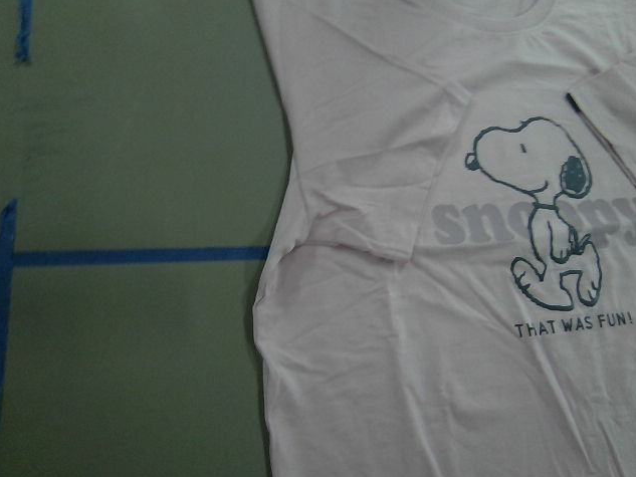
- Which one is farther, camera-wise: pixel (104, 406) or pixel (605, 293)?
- pixel (605, 293)
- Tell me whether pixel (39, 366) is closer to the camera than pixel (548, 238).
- yep
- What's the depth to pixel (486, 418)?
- approximately 331 mm
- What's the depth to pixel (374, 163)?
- approximately 368 mm
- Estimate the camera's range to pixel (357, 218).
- approximately 350 mm
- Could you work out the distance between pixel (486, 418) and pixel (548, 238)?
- approximately 154 mm
